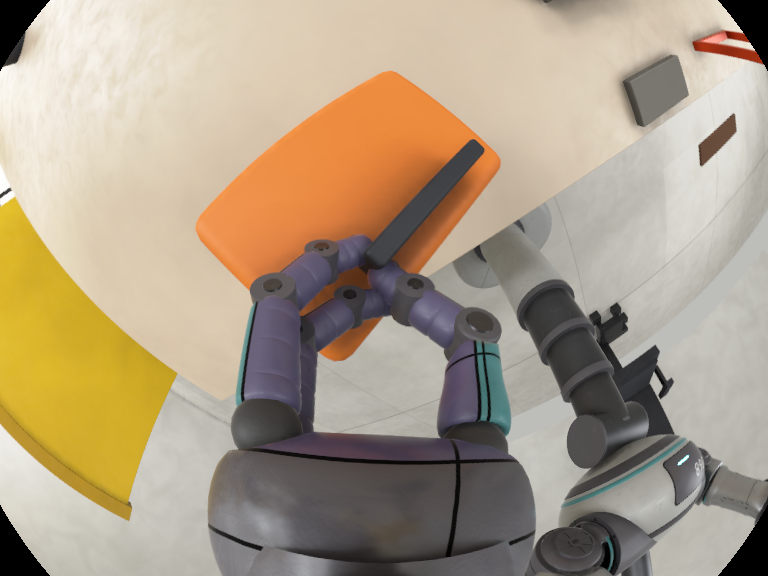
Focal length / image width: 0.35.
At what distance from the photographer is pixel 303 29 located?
5.76 inches

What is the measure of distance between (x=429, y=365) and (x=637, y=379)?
1395 mm

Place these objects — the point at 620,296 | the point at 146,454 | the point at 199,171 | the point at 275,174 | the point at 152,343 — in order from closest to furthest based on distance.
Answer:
the point at 275,174 → the point at 199,171 → the point at 152,343 → the point at 620,296 → the point at 146,454

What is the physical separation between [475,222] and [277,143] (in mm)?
222

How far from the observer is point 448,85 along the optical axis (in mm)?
183

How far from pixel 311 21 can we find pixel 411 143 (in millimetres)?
184

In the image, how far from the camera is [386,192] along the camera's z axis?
10.7 centimetres

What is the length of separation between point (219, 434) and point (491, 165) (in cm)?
340.2

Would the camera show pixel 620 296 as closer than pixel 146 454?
Yes

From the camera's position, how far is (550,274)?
1.693 ft

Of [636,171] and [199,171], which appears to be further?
[636,171]

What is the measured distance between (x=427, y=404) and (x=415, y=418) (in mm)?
283

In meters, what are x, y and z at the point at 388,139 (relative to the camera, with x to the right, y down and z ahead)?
(0.002, -0.069, 0.110)

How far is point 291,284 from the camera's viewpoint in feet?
0.200

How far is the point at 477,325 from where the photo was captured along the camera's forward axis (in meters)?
0.065

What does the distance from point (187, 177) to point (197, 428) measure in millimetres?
3129

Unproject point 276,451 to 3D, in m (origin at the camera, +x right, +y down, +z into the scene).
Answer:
(-0.015, 0.022, 0.029)

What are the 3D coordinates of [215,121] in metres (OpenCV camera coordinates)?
(-0.169, -0.167, 0.192)

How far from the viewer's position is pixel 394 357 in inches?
62.35

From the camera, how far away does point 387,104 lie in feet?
0.367

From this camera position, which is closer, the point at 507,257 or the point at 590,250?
the point at 507,257

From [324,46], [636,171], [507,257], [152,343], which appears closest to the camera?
[324,46]

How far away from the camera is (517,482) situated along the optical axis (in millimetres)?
30
